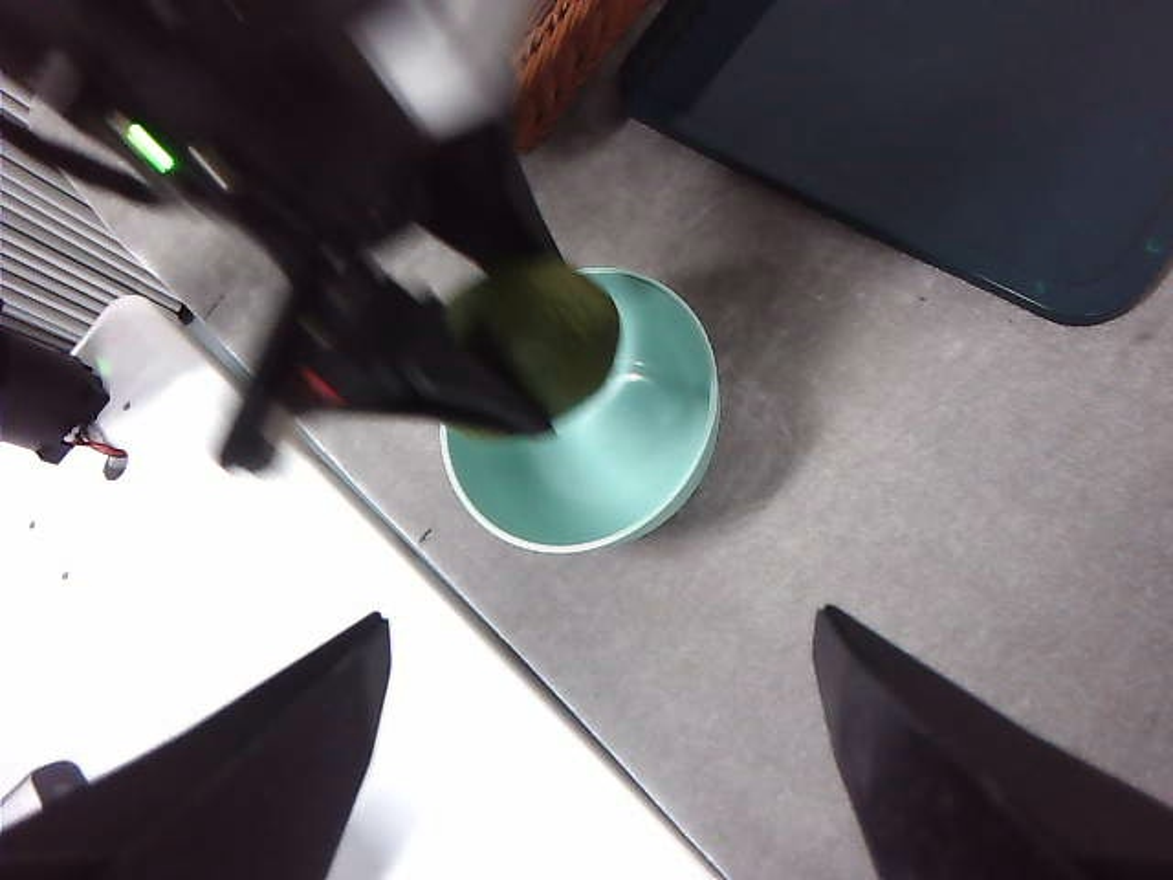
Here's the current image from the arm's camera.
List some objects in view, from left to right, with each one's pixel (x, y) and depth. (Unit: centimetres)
brown wicker basket: [569, 41]; 39.0 cm
mint green bowl: [618, 464]; 36.8 cm

